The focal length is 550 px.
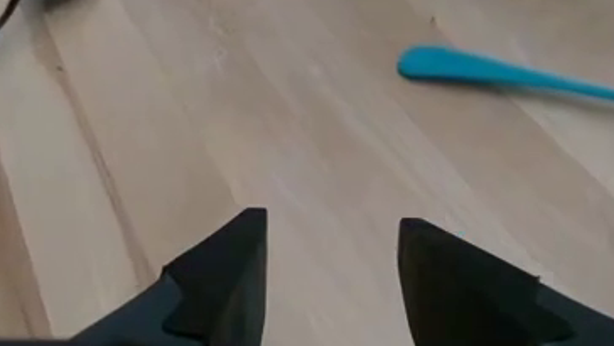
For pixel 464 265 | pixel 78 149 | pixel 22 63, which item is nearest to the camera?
pixel 464 265

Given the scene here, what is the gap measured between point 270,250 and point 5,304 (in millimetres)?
118

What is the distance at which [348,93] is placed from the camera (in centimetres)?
27.8

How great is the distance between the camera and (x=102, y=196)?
0.850ft

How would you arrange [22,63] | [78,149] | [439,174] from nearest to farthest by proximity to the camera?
1. [439,174]
2. [78,149]
3. [22,63]

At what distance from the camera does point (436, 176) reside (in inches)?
9.87

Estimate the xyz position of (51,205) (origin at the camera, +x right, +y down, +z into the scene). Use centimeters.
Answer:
(-12.3, 1.5, 25.9)

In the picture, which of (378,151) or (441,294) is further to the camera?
(378,151)

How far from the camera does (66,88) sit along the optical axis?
0.969 feet

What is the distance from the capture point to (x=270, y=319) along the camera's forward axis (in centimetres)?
22.5

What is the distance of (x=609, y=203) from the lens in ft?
0.780

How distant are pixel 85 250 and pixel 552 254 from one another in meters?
0.201

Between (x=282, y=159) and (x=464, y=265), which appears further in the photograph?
(x=282, y=159)

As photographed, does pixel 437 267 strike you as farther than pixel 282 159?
No

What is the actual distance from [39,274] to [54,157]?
6.2 centimetres

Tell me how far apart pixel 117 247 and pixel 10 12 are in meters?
0.173

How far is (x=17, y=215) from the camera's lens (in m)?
0.258

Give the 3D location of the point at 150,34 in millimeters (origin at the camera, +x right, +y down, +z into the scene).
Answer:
(-91, -81, 311)

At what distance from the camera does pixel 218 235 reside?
8.9 cm

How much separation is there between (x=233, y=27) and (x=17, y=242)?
15.8 cm

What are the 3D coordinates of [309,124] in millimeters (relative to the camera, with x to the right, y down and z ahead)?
(1, -25, 271)

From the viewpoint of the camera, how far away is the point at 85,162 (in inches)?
10.62

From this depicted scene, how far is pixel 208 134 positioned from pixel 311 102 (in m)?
0.054
